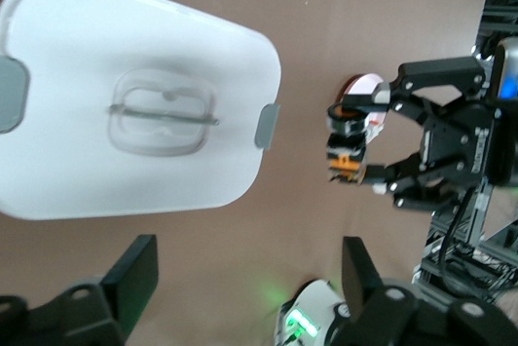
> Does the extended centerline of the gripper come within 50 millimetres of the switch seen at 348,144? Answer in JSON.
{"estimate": false}
